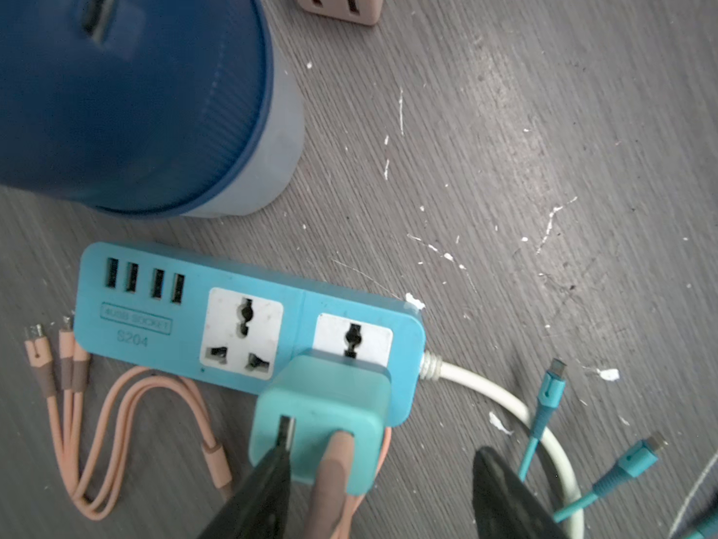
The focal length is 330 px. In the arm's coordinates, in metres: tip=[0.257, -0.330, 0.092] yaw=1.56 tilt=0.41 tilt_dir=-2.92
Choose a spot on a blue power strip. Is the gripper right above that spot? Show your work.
Blue power strip: at (179, 312)
Where the gripper would land: (376, 467)
Gap right in the image ≈ -0.089 m
Gap up in the image ≈ 0.035 m
Image right, in the arm's axes = (cos(yaw), sin(yaw)) = (cos(1.56), sin(1.56)) = (0.011, 1.000)
Image up, in the arm's axes = (-sin(yaw), cos(yaw)) = (-1.000, 0.011)
Move = gap right * image right + gap up * image up = -0.089 * (0.011, 1.000) + 0.035 * (-1.000, 0.011) = (-0.036, -0.089) m
Goal = tip + move = (0.257, -0.330) + (-0.036, -0.089) = (0.221, -0.419) m
Distance to move = sqrt((-0.036)^2 + (-0.089)^2) = 0.096 m
Lined up (within 0.02 m)? 0.096 >= 0.02, so no
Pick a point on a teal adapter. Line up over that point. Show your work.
Teal adapter: at (332, 392)
Where the gripper would land: (376, 467)
Gap right in the image ≈ -0.014 m
Gap up in the image ≈ 0.019 m
Image right, in the arm's axes = (cos(yaw), sin(yaw)) = (cos(1.56), sin(1.56)) = (0.011, 1.000)
Image up, in the arm's axes = (-sin(yaw), cos(yaw)) = (-1.000, 0.011)
Move = gap right * image right + gap up * image up = -0.014 * (0.011, 1.000) + 0.019 * (-1.000, 0.011) = (-0.019, -0.014) m
Goal = tip + move = (0.257, -0.330) + (-0.019, -0.014) = (0.238, -0.344) m
Distance to move = sqrt((-0.019)^2 + (-0.014)^2) = 0.024 m
Lined up already (within 0.02 m)? 0.024 >= 0.02, so no
